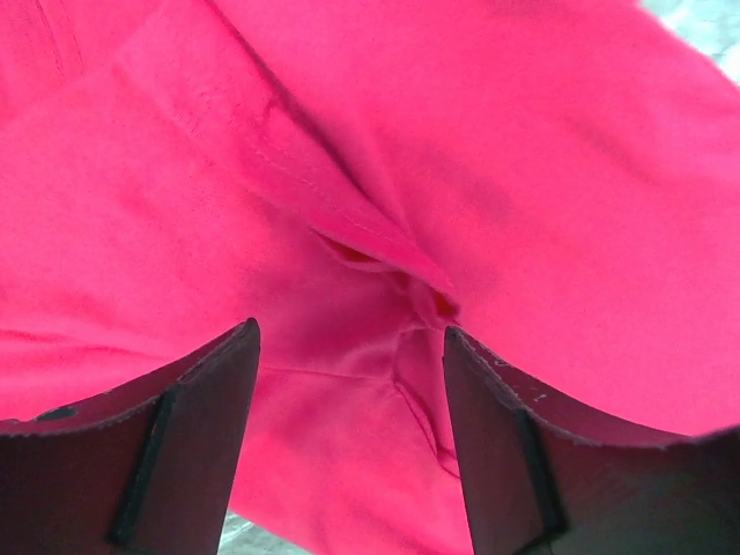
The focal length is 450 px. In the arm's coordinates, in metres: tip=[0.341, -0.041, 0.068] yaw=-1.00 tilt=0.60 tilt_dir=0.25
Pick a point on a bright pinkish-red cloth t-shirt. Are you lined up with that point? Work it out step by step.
Bright pinkish-red cloth t-shirt: at (363, 176)
Where the gripper would land, going straight down: (331, 285)
Error right in the picture: about 0.014 m
Error up in the picture: about 0.047 m
Picture right, in the arm's axes = (cos(yaw), sin(yaw)) = (cos(-1.00), sin(-1.00)) = (0.540, -0.841)
Picture up, in the arm's axes = (-sin(yaw), cos(yaw)) = (0.841, 0.540)
Move = error right * picture right + error up * picture up = 0.014 * (0.540, -0.841) + 0.047 * (0.841, 0.540) = (0.047, 0.014) m
New position = tip + move = (0.341, -0.041) + (0.047, 0.014) = (0.388, -0.027) m
Distance to move = sqrt(0.047^2 + 0.014^2) = 0.049 m
Lined up (within 0.02 m)? 0.049 >= 0.02, so no
